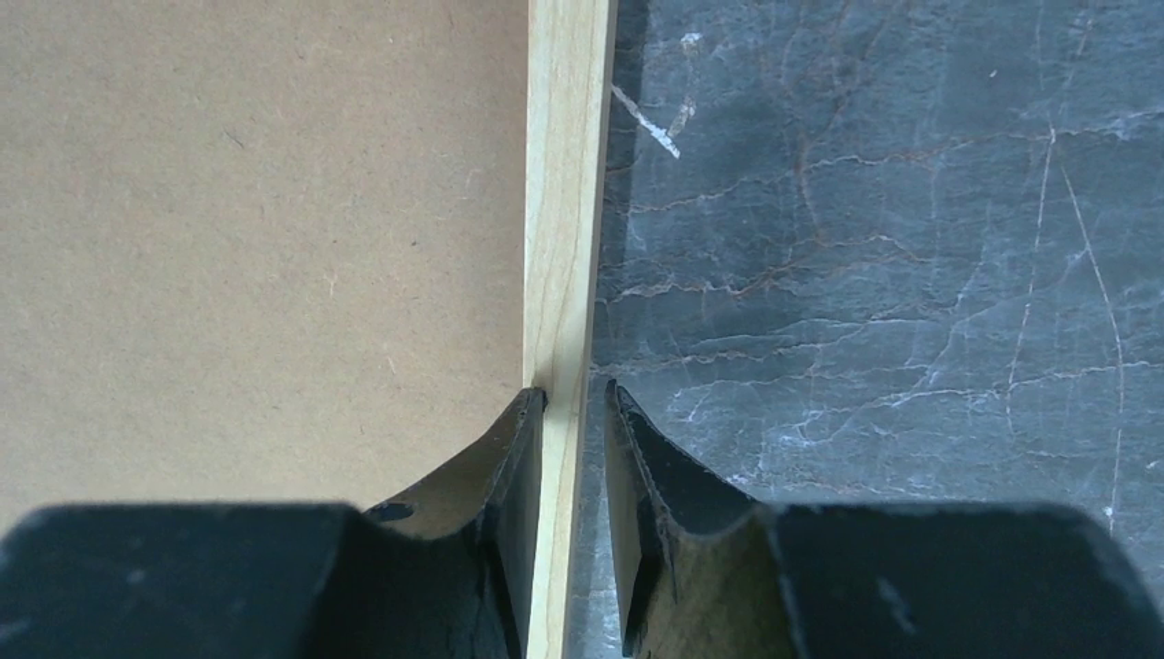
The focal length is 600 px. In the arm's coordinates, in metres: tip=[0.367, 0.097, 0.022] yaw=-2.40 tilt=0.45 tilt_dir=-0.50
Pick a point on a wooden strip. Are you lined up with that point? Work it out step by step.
Wooden strip: pixel (555, 168)
Where the gripper would land: (573, 394)
Error right in the picture: about -0.004 m
Error up in the picture: about 0.056 m
Picture right, in the arm's axes = (cos(yaw), sin(yaw)) = (cos(-2.40), sin(-2.40)) = (-0.737, -0.675)
Picture up, in the arm's axes = (-sin(yaw), cos(yaw)) = (0.675, -0.737)
Move = error right * picture right + error up * picture up = -0.004 * (-0.737, -0.675) + 0.056 * (0.675, -0.737) = (0.041, -0.039) m
New position = tip + move = (0.367, 0.097) + (0.041, -0.039) = (0.408, 0.058) m
Length of the move = sqrt(0.041^2 + (-0.039)^2) = 0.057 m
Lined up (within 0.02 m)? 0.057 >= 0.02, so no
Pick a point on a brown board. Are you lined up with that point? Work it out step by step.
Brown board: pixel (260, 150)
Where the gripper would land: (573, 394)
Error right in the picture: about -0.077 m
Error up in the picture: about 0.058 m
Picture right, in the arm's axes = (cos(yaw), sin(yaw)) = (cos(-2.40), sin(-2.40)) = (-0.737, -0.675)
Picture up, in the arm's axes = (-sin(yaw), cos(yaw)) = (0.675, -0.737)
Move = error right * picture right + error up * picture up = -0.077 * (-0.737, -0.675) + 0.058 * (0.675, -0.737) = (0.096, 0.009) m
New position = tip + move = (0.367, 0.097) + (0.096, 0.009) = (0.463, 0.106) m
Length of the move = sqrt(0.096^2 + 0.009^2) = 0.096 m
Lined up (within 0.02 m)? 0.096 >= 0.02, so no
